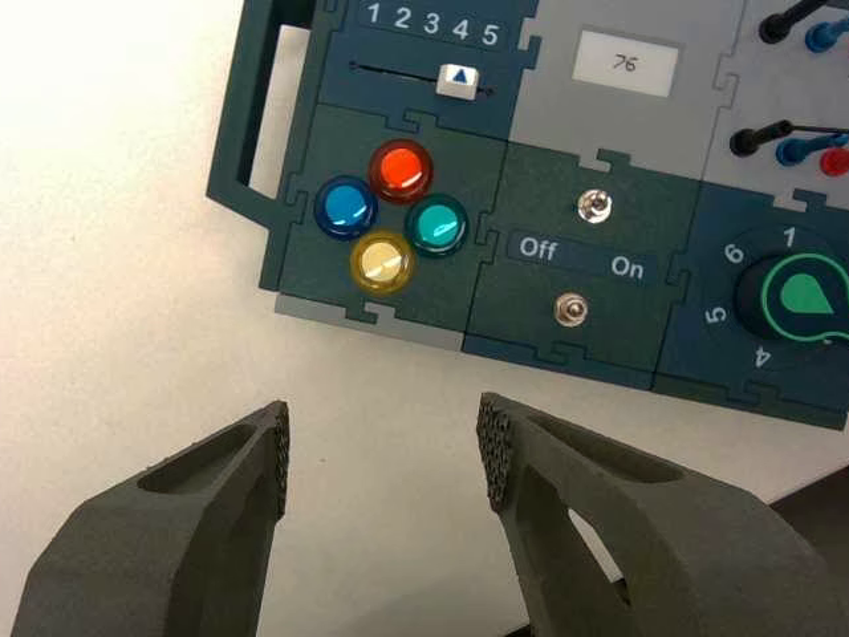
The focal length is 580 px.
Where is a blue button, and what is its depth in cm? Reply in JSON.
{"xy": [344, 210], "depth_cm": 28.3}
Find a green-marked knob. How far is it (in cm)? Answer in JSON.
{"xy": [803, 297], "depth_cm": 27.7}
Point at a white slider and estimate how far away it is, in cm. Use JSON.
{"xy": [459, 81], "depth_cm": 27.1}
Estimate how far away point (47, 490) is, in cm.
39.9
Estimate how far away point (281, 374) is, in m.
0.385
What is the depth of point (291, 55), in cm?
37.1
